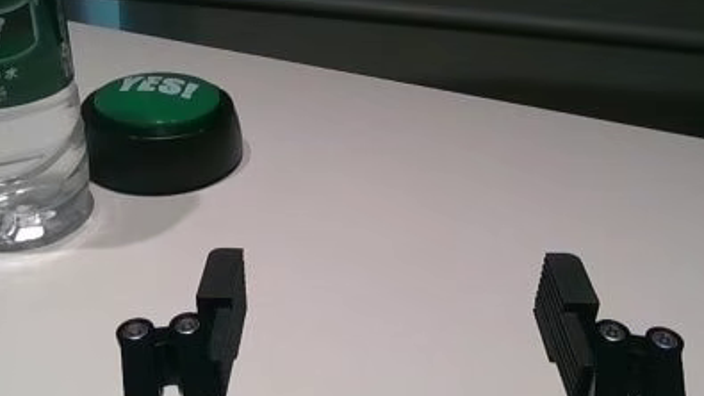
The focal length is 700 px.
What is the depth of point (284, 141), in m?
0.393
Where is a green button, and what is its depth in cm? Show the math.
Location: (157, 104)
Opposite edges: (93, 104), (218, 104)
Apparent size = 218 − 93 = 125 px
Physical size ≈ 6.0 cm
Distance = focal length × physical size / apparent size = 700 × 6.0 / 125 = 33.6 cm
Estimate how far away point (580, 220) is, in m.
0.346
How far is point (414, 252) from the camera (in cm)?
31.5
